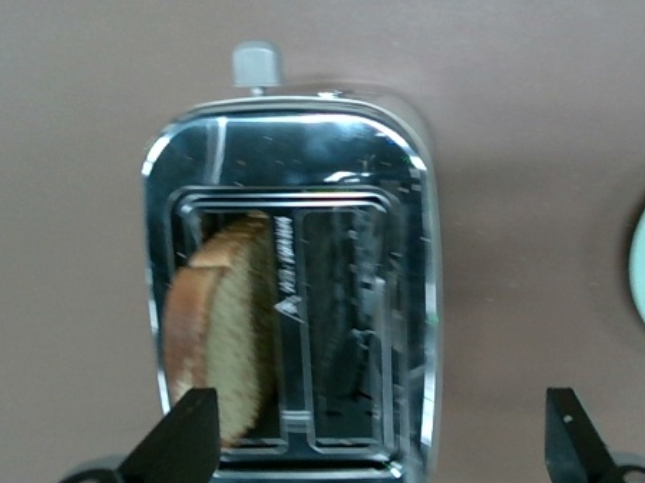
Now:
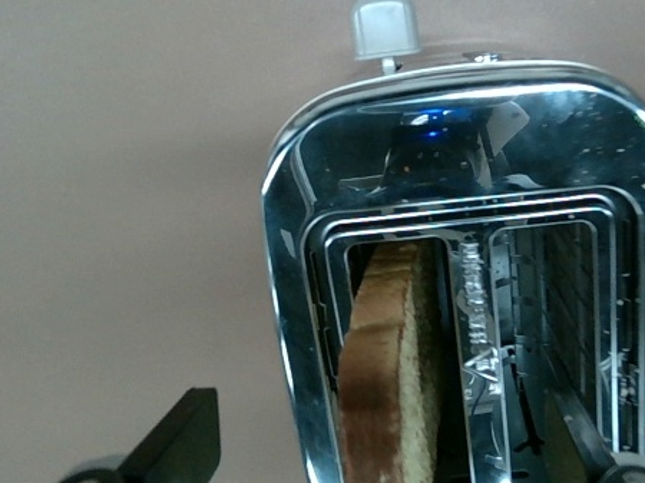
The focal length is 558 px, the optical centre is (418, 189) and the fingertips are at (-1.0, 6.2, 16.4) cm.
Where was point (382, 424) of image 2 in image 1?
[190, 324]
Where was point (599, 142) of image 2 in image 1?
[372, 157]
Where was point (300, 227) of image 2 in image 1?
[169, 196]
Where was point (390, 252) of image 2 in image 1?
[241, 226]
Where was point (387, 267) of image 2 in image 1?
[233, 233]
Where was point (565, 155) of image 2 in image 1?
[348, 163]
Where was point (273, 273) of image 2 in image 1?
[146, 226]
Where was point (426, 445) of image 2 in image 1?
[253, 372]
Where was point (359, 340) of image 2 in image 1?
[190, 272]
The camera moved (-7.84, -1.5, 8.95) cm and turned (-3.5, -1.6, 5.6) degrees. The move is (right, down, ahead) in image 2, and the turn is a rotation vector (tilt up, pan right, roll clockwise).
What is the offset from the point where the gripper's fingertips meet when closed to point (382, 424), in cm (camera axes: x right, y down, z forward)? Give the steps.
Same point in image 1: (190, 324)
Lens distortion: small
Corrected for the turn = (190, 324) rotated by (3.5, 1.6, -5.6) degrees = (223, 307)
Disparity in x = 223 - 382 = -159 px
Pixels from centre = 223 - 418 = -195 px
Depth = (focal length · move right - pixels from centre · move ahead) / disparity = (558 · (-7.84) - (-195) · 8.95) / (-159) = (-4374.72 - (-1745.25)) / (-159) = -2629.47 / (-159) = 16.5 cm
Right of the camera = (x - centre x) · depth / focal length = (382 - 418) · 16.5 / 558 = -1.1 cm
Down from the camera = (y - centre y) · depth / focal length = (424 - 189) · 16.5 / 558 = 6.9 cm
Offset = (right, down, depth) - fingertips = (-1.1, 6.9, 16.5) - (-1.0, 6.2, 16.4) = (-0.1, 0.7, 0.1) cm
Is that point where the fingertips would close? yes
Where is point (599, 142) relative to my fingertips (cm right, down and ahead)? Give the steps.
Same point in image 1: (372, 157)
Lens distortion: small
Corrected for the turn = (372, 157) rotated by (3.5, 1.6, -5.6) degrees = (383, 127)
Disparity in x = 383 - 599 = -216 px
Pixels from centre = 383 - 418 = -35 px
Depth = (focal length · move right - pixels from centre · move ahead) / disparity = (558 · (-7.84) - (-35) · 8.95) / (-216) = (-4374.72 - (-313.25)) / (-216) = -4061.47 / (-216) = 18.8 cm
Right of the camera = (x - centre x) · depth / focal length = (599 - 418) · 18.8 / 558 = 6.1 cm
Down from the camera = (y - centre y) · depth / focal length = (142 - 189) · 18.8 / 558 = -1.6 cm
Offset = (right, down, depth) - fingertips = (6.1, -1.6, 18.8) - (-1.0, 6.2, 16.4) = (7.1, -7.8, 2.4) cm
Is that point where the fingertips would close? no
